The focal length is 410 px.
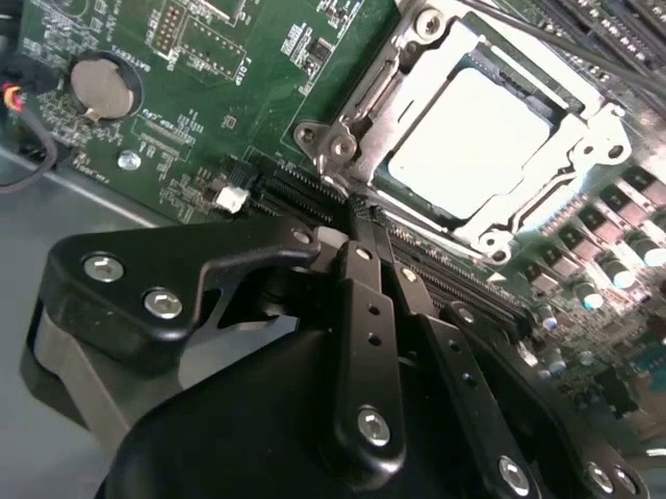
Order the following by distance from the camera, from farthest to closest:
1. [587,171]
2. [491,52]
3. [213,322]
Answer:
1. [587,171]
2. [491,52]
3. [213,322]

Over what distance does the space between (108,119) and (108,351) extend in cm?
10.5

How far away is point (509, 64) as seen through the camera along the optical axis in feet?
0.419

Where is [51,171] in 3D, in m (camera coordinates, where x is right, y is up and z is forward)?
(-0.105, 0.029, 0.154)

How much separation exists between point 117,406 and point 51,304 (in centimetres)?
2.1

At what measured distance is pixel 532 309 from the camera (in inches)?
7.47

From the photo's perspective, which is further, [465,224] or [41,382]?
[465,224]

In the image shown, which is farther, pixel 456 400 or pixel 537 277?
pixel 537 277

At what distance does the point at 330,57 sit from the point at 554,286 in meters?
0.128

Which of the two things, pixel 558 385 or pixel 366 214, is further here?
pixel 558 385

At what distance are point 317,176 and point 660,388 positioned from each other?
0.196m

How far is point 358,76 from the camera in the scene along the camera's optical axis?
135 mm

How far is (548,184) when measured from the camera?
14.8cm

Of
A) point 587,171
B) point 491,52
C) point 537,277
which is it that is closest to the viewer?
point 491,52

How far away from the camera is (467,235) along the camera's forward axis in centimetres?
16.1

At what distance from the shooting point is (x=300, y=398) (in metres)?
0.070

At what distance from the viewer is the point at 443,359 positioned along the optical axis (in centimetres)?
8.6

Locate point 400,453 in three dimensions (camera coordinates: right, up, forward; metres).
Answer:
(0.010, -0.031, 0.061)

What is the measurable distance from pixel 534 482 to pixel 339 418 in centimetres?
3.4

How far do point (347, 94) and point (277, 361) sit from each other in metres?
0.097

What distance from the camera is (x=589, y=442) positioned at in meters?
0.084

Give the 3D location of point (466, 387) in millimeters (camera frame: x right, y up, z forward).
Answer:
(26, -27, 80)

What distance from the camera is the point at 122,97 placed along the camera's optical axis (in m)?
0.137
